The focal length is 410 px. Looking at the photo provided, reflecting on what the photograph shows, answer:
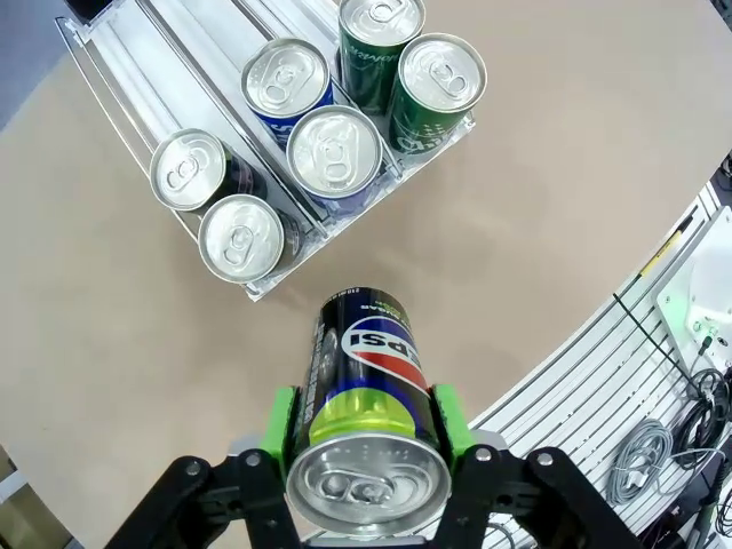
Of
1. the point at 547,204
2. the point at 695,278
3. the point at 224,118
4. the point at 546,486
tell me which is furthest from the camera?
the point at 695,278

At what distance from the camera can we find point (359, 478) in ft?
0.350

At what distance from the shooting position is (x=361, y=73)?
0.251 metres

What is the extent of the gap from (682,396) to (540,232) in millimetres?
477

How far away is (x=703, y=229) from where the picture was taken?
0.517 meters

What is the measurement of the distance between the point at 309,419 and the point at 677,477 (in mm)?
799

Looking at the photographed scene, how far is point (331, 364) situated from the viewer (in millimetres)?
139

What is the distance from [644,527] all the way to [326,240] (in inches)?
30.71

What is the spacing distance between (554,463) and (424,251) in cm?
27.8

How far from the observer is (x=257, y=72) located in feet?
0.690

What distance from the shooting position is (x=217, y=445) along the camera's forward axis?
1.215 feet

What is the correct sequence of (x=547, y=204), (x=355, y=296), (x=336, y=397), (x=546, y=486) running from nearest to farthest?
(x=546, y=486), (x=336, y=397), (x=355, y=296), (x=547, y=204)

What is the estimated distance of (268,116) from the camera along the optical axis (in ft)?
0.688

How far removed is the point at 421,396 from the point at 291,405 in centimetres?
4.4

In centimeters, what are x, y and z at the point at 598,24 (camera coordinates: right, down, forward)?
(26.3, -28.8, 35.2)

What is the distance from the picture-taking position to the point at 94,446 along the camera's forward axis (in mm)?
366

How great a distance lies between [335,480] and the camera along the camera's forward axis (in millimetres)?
107

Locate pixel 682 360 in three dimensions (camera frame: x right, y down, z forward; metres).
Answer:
(0.508, 0.134, 0.517)

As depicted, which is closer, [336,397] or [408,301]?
[336,397]

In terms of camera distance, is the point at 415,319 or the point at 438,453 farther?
the point at 415,319

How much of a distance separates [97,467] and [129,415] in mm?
97

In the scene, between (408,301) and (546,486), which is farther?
(408,301)

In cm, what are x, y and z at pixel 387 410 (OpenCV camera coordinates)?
(0.6, 3.7, 11.2)
